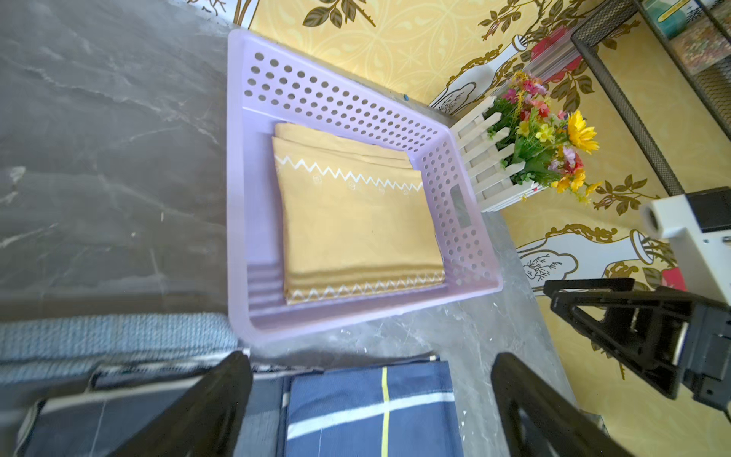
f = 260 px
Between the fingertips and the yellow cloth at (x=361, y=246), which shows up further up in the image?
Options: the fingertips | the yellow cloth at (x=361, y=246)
the yellow cloth at (x=361, y=246)
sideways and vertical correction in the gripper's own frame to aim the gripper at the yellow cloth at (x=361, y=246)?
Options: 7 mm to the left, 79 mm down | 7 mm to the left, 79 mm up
7 mm to the left, 79 mm down
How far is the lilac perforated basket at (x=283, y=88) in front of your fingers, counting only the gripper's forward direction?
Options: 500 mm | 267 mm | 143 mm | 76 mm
267 mm
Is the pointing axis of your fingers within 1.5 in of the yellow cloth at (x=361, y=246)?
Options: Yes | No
No
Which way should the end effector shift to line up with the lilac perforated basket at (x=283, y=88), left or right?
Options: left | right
left
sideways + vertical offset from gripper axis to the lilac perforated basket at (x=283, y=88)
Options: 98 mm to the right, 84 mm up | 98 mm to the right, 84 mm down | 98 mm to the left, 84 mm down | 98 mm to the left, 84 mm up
98 mm to the left, 84 mm up
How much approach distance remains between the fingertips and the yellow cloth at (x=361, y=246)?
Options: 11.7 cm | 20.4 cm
20.4 cm
